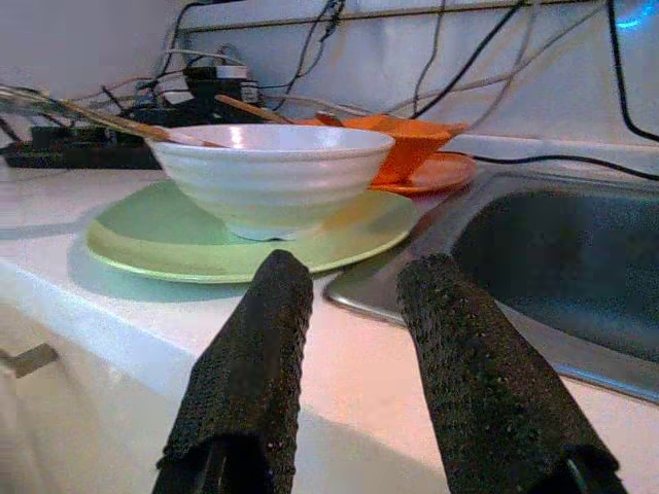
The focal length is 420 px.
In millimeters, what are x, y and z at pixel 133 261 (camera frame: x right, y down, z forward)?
(-103, 11, 223)

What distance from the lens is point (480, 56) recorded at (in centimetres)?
52.8

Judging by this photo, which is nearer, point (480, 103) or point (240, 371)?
point (240, 371)

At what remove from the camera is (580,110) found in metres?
0.503

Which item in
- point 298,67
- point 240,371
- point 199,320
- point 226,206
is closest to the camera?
point 240,371

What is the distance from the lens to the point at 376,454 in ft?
0.436

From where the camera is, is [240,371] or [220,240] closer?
[240,371]

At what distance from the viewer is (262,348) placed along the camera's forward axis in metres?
0.067

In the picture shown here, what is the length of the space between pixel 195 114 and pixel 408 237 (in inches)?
20.27

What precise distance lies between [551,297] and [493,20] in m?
0.346

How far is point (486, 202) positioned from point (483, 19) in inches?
10.54

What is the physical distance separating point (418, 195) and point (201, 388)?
1.215 ft

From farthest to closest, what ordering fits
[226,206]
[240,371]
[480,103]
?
1. [480,103]
2. [226,206]
3. [240,371]

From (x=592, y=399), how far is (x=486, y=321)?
4.32 inches

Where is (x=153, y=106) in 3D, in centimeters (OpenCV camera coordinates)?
(-22.3, -17.6, 54.1)

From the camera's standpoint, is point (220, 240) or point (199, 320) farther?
point (220, 240)

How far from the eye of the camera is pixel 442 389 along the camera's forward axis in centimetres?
7.7

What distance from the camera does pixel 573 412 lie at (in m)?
0.058

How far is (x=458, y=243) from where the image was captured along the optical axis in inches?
12.32

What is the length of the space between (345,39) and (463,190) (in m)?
0.348

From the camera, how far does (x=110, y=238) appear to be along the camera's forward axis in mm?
258

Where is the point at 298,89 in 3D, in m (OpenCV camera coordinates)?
(-0.047, -0.262, 0.713)

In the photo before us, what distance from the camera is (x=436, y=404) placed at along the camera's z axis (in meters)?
0.080
